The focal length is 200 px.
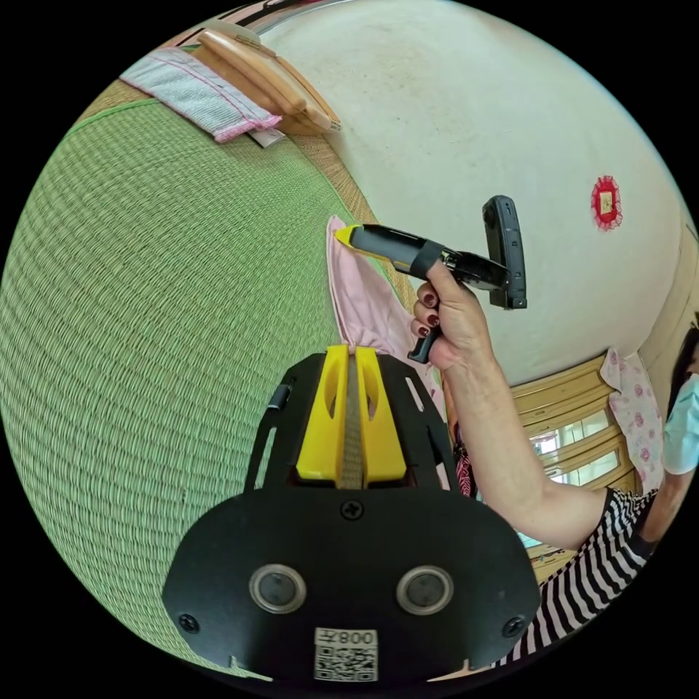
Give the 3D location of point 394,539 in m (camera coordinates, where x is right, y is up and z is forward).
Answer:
(0.011, -0.047, 0.040)

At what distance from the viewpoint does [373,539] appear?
1.56 inches

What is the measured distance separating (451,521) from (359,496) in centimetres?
2.7

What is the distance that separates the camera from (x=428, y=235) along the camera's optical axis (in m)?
0.556

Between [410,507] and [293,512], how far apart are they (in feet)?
0.106

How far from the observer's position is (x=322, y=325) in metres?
0.191

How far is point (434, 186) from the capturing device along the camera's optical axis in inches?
16.81

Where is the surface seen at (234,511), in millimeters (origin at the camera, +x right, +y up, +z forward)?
(-34, -45, 43)

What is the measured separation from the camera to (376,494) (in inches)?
1.99

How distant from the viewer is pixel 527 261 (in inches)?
22.30

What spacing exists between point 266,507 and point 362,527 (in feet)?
0.089

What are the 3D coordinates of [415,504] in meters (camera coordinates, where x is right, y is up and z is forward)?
(0.018, -0.042, 0.047)

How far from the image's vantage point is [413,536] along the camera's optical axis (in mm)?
40

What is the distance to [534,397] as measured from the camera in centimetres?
119.1

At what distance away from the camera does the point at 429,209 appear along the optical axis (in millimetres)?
485
